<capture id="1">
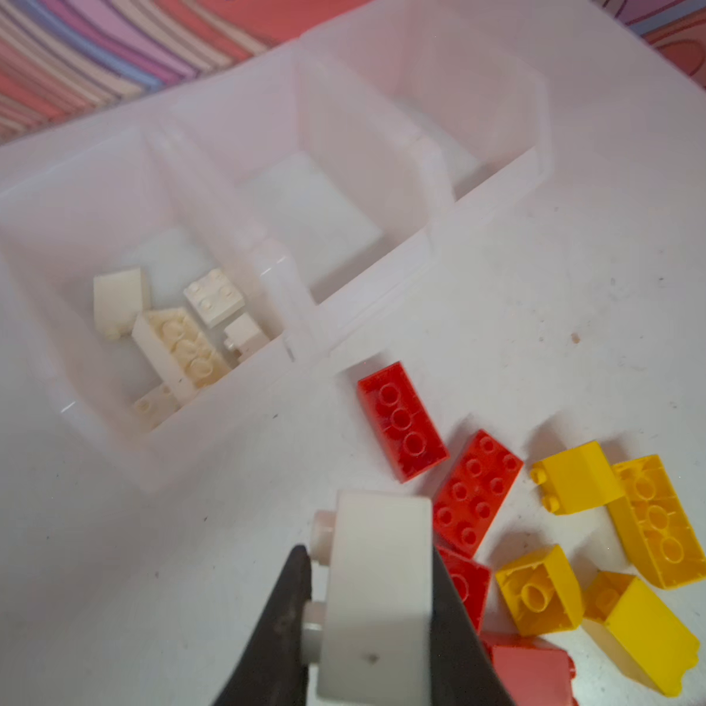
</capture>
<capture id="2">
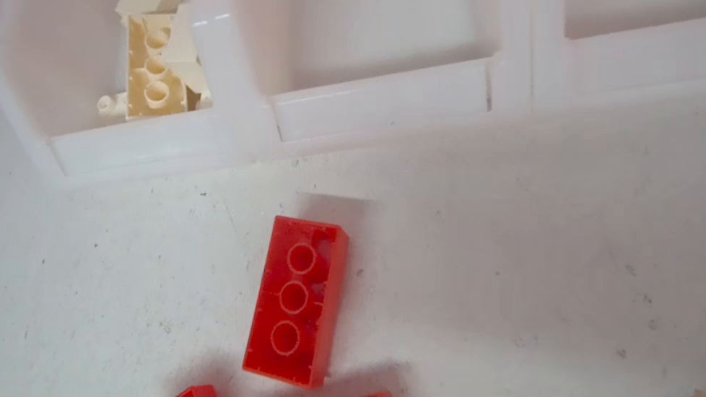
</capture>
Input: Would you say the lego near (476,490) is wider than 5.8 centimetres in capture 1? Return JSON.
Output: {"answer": false}
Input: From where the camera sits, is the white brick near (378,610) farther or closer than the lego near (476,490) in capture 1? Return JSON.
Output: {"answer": "closer"}
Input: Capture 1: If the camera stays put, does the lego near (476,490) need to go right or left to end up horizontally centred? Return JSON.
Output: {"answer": "left"}
